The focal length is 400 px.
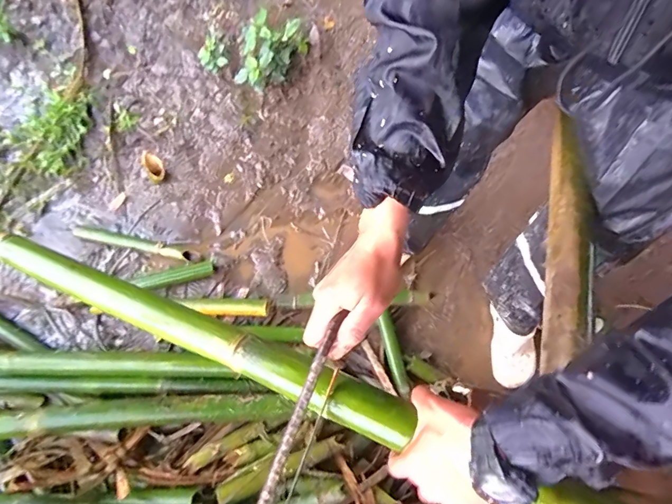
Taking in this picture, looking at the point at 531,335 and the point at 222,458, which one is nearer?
the point at 222,458

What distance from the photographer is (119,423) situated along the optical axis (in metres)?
0.86

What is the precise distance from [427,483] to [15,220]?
1.32m

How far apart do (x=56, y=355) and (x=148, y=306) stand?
60.2 centimetres

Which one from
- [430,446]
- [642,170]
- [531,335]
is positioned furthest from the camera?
[531,335]

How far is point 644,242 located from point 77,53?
1617mm

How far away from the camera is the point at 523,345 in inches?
41.74

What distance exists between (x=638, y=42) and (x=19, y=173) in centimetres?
149.4

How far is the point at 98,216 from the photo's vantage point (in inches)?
46.51

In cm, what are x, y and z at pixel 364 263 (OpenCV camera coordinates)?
(2.7, 1.1, 39.0)

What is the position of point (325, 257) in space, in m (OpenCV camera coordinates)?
(-0.030, 0.016, 1.158)

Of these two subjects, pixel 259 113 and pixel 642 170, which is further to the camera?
pixel 259 113

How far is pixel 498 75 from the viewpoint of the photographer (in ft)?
1.84

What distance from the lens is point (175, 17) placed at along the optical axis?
1.35 metres

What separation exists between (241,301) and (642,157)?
2.877ft

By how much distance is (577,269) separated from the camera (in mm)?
537

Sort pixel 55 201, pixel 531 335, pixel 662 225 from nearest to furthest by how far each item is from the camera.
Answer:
pixel 662 225
pixel 531 335
pixel 55 201

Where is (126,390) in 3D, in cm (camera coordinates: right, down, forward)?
(-48.9, 32.3, 94.4)

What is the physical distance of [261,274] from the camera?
1132mm

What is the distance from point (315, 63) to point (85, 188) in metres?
0.82

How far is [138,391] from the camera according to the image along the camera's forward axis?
94.3cm

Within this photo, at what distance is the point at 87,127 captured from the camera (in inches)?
48.97
